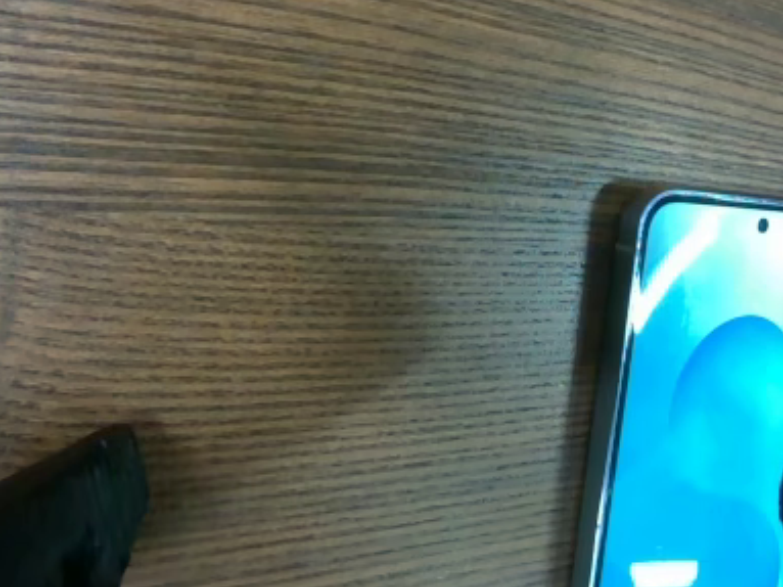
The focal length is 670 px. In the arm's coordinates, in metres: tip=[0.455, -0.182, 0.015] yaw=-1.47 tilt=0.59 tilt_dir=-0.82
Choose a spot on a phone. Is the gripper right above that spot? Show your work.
Phone: at (732, 266)
Spot straight below the gripper: (396, 400)
Gap right in the picture ≈ 0.076 m
Gap up in the picture ≈ 0.019 m
Picture right, in the arm's axes = (cos(yaw), sin(yaw)) = (cos(-1.47), sin(-1.47)) = (0.101, -0.995)
Picture up, in the arm's axes = (-sin(yaw), cos(yaw)) = (0.995, 0.101)
Move = gap right × picture right + gap up × picture up = 0.076 × (0.101, -0.995) + 0.019 × (0.995, 0.101) = (0.027, -0.074) m
Target = tip + move = (0.455, -0.182) + (0.027, -0.074) = (0.482, -0.256) m
Distance to move = √(0.027² + (-0.074)²) = 0.079 m
Lined up (within 0.02 m)? 0.079 ≥ 0.02, so no
